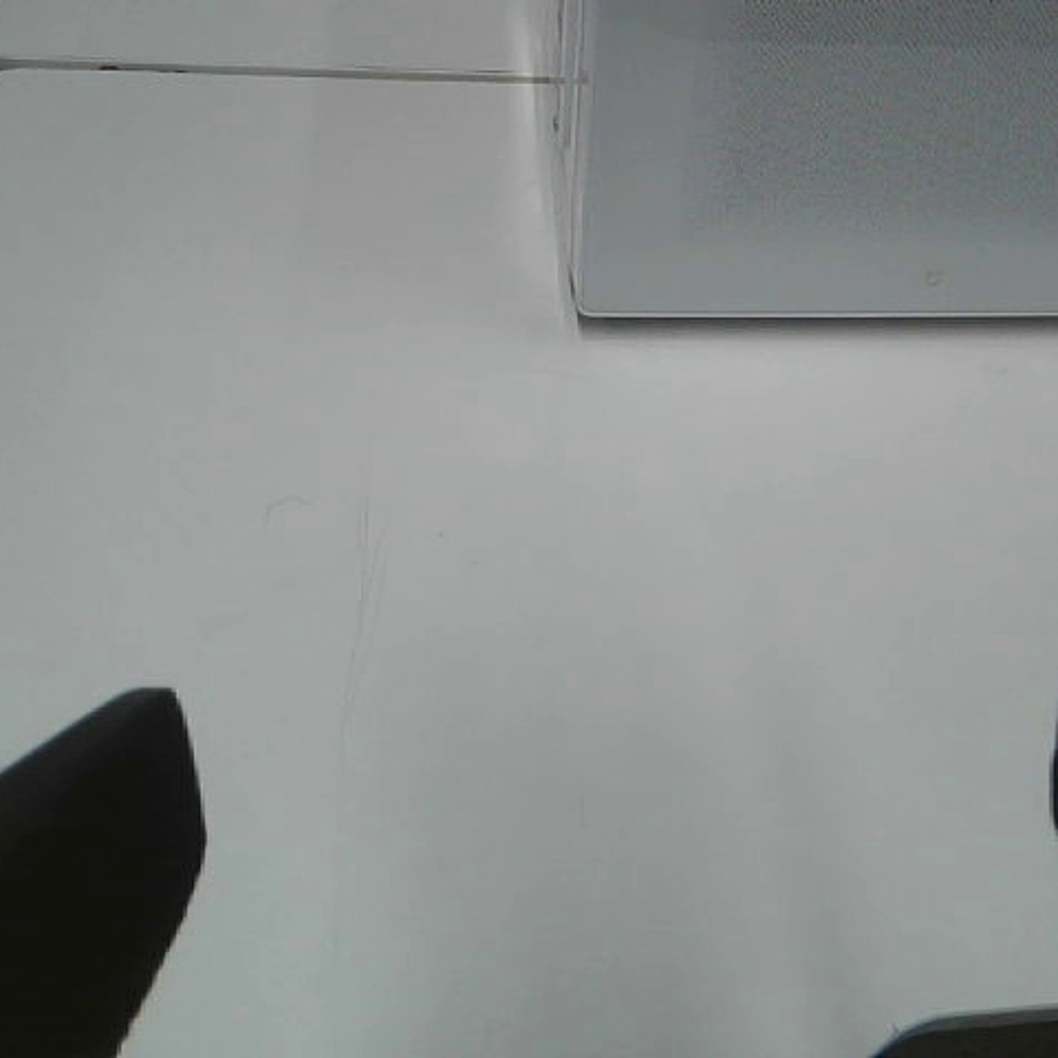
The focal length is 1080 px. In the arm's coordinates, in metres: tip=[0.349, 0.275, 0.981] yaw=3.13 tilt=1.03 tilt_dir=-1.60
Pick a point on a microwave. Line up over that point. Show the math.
Microwave: at (765, 155)
Spot straight below the gripper: below the image
Gap right in the image ~ 0.069 m
Gap up in the image ~ 0.365 m
Image right, in the arm's axes = (cos(yaw), sin(yaw)) = (cos(3.13), sin(3.13)) = (-1.000, 0.012)
Image up, in the arm's axes = (-sin(yaw), cos(yaw)) = (-0.012, -1.000)
Move = gap right * image right + gap up * image up = 0.069 * (-1.000, 0.012) + 0.365 * (-0.012, -1.000) = (-0.073, -0.364) m
New position = tip + move = (0.349, 0.275) + (-0.073, -0.364) = (0.276, -0.089) m
Length of the move = sqrt((-0.073)**2 + (-0.364)**2) = 0.371 m
Lined up already (within 0.02 m)? 0.371 >= 0.02, so no
